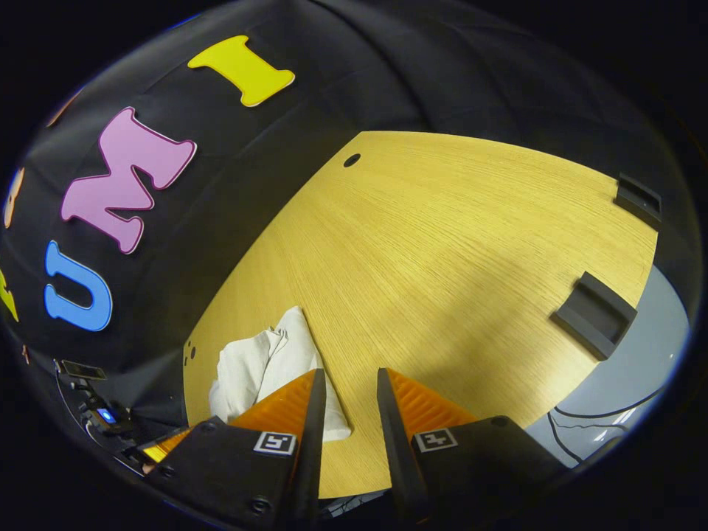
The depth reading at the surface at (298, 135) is 52.7 cm.
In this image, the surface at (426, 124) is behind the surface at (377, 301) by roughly 26.7 cm.
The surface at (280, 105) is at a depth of 45.0 cm.
